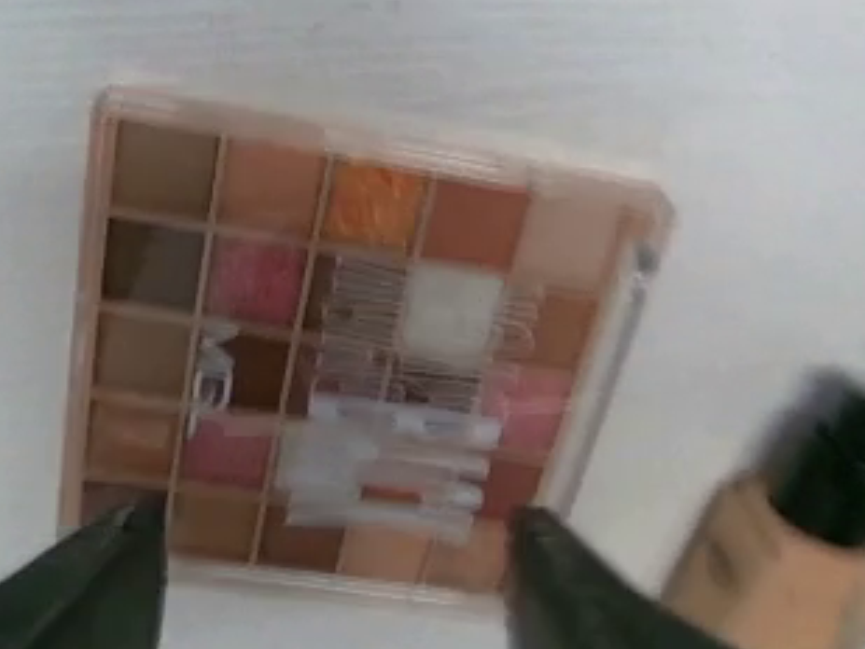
Which way, right or left, should the view swing so the shot moves off the beige bottle @ <779, 572> and onto the brown eyeshadow palette @ <351, 342>? left
If the brown eyeshadow palette @ <351, 342> rolls and bumps the beige bottle @ <779, 572>, does the beige bottle @ <779, 572> get pushed right or left as the camera sees it? right
If a horizontal line sweeps down the photo from its top edge, which would it touch first, the brown eyeshadow palette @ <351, 342> or the beige bottle @ <779, 572>? the brown eyeshadow palette
